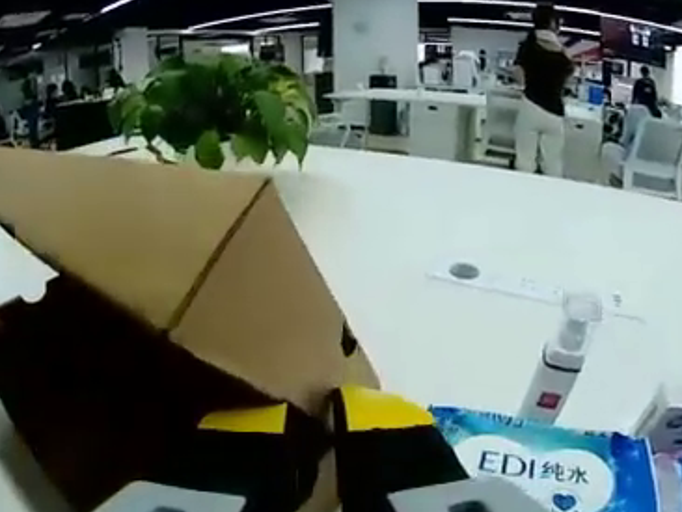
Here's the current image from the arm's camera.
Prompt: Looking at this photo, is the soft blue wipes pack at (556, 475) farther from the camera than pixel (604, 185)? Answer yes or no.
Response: no

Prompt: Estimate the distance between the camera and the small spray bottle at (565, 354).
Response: 0.21 metres

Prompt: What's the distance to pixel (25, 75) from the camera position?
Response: 3.94 metres

